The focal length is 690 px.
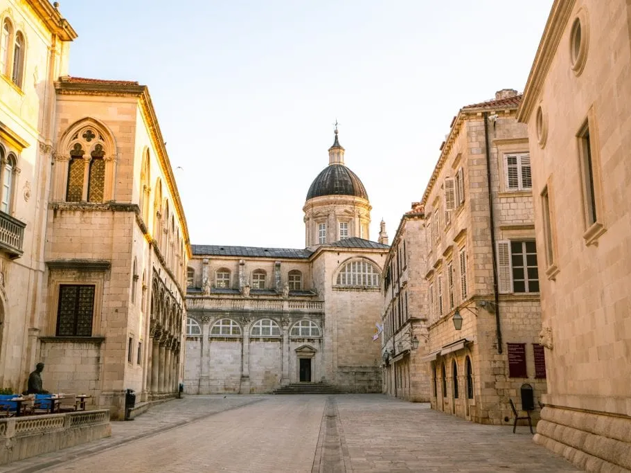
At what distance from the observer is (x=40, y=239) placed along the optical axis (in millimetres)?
23119

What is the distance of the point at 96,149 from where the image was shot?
81.3ft

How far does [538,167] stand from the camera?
1623cm

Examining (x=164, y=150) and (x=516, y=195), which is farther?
(x=164, y=150)

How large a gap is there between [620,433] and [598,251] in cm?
290

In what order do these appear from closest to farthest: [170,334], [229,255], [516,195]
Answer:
[516,195]
[170,334]
[229,255]

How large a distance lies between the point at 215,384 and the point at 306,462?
164 feet

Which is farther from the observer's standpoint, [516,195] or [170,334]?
[170,334]

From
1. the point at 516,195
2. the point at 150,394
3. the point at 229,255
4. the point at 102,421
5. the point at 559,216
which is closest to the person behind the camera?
the point at 559,216

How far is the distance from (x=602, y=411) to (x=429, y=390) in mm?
29055

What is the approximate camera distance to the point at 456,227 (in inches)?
1004

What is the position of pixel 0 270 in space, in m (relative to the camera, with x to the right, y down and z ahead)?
(-9.13, 0.98, 19.98)

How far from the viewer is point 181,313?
49.7m

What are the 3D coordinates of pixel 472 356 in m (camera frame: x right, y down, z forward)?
(5.20, 3.98, 23.12)

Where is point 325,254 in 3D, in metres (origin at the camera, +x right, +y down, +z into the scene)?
(1.00, 1.75, 67.27)

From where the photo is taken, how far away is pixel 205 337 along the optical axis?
203ft

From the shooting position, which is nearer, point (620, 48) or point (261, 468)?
point (620, 48)

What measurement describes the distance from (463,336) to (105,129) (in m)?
14.7

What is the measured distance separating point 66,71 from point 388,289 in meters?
33.9

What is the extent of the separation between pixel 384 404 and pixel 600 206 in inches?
1103

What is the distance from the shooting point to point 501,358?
71.9 feet

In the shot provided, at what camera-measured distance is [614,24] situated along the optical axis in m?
10.3

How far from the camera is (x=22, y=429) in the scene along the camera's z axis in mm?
12766
